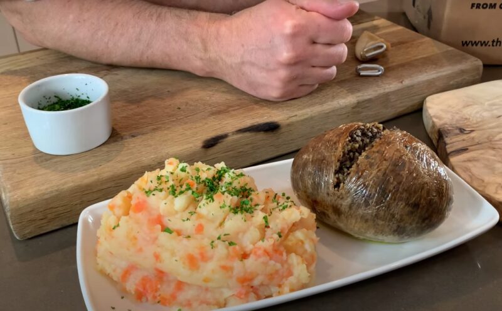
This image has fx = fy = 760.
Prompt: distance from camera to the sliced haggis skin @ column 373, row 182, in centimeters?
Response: 54.5 centimetres

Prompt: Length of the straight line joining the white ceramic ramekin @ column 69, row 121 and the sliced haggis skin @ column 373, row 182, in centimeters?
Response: 25.1 centimetres

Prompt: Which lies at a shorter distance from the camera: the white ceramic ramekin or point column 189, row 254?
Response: point column 189, row 254

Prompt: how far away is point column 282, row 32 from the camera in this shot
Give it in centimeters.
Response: 68.6 centimetres

